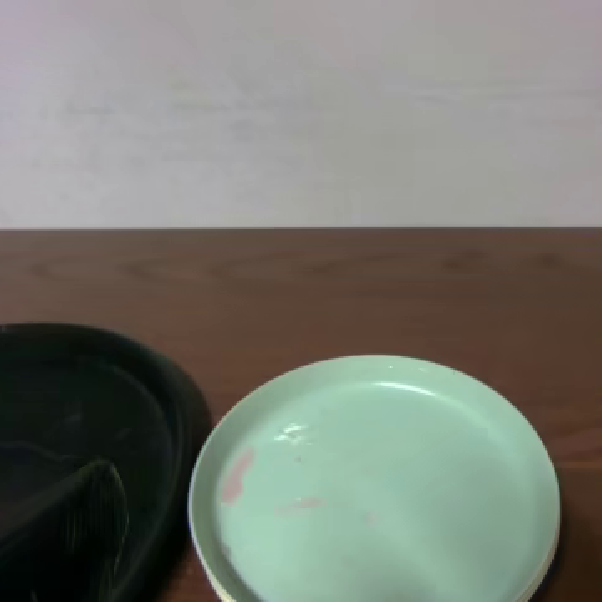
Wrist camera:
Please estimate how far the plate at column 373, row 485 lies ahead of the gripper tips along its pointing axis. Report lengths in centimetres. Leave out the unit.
15.5
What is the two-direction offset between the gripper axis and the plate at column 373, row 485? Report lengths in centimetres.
left by 0.2, down by 14.4
